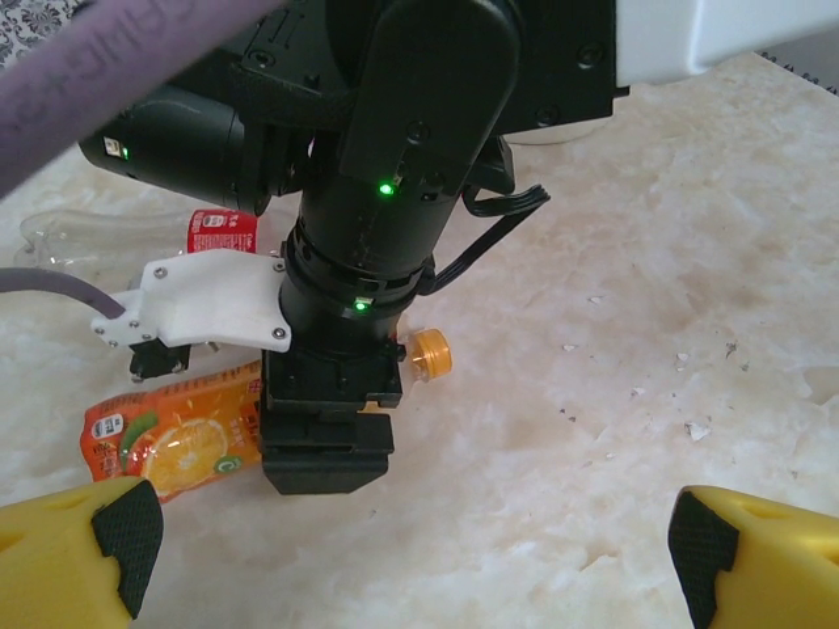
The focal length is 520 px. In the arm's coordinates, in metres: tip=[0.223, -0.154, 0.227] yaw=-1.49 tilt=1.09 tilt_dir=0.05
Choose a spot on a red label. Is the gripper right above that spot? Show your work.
Red label: pixel (216, 232)
Where the gripper would land: below the image
Offset right in the image ≈ -0.123 m
Offset up in the image ≈ 0.222 m
Image right, in the arm's axes = (cos(yaw), sin(yaw)) = (cos(-1.49), sin(-1.49)) = (0.081, -0.997)
Image up, in the arm's axes = (-sin(yaw), cos(yaw)) = (0.997, 0.081)
Move = offset right · image right + offset up · image up = -0.123 · (0.081, -0.997) + 0.222 · (0.997, 0.081) = (0.211, 0.141) m
Target = tip + move = (0.223, -0.154) + (0.211, 0.141) = (0.434, -0.013) m
Length of the move = √(0.211² + 0.141²) = 0.254 m
Lined up (within 0.02 m)? 0.254 ≥ 0.02, so no
